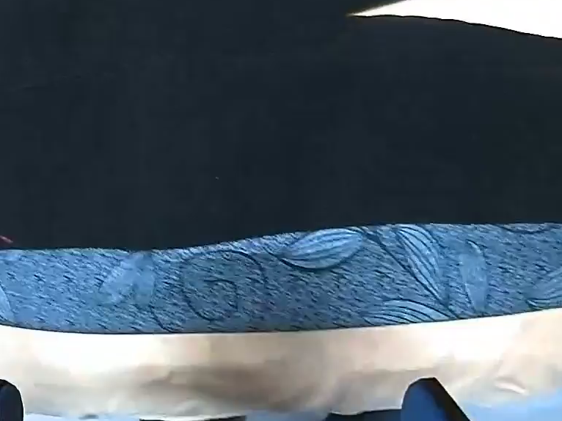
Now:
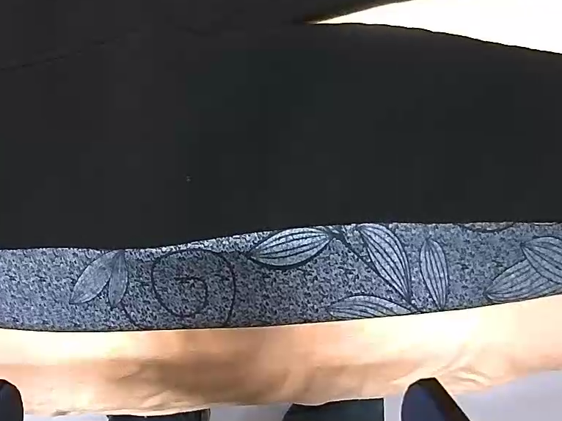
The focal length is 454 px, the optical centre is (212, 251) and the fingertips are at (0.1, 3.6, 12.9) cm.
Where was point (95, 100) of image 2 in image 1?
[124, 101]
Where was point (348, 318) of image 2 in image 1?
[383, 324]
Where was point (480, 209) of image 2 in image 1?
[517, 211]
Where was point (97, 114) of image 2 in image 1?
[126, 114]
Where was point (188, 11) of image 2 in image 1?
[218, 9]
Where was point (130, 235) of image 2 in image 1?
[158, 239]
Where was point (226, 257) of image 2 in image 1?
[256, 259]
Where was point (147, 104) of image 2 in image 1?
[177, 104]
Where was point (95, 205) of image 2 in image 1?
[124, 206]
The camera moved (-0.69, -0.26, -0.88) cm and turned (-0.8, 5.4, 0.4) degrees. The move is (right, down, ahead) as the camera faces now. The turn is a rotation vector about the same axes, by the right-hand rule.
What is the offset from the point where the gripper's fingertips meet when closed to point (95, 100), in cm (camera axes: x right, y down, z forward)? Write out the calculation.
Match in image 1: (124, 101)
Lens distortion: too large to triangulate
Depth by eye ≈ 27.1 cm
Right of the camera ≈ -7.5 cm
Down from the camera ≈ -9.6 cm
Offset = (right, down, depth) - fingertips = (-7.5, -9.6, 27.1) - (0.1, 3.6, 12.9) = (-7.6, -13.2, 14.2) cm
If I closed now, would that point be between the fingertips? no
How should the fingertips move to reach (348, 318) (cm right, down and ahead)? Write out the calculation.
Match in image 1: (383, 324)
Lens distortion: too large to triangulate
Depth by eye ≈ 25.2 cm
Right of the camera ≈ 7.9 cm
Down from the camera ≈ 3.9 cm
Offset = (right, down, depth) - fingertips = (7.9, 3.9, 25.2) - (0.1, 3.6, 12.9) = (7.8, 0.3, 12.3) cm
If I closed now, would that point be between the fingertips? no
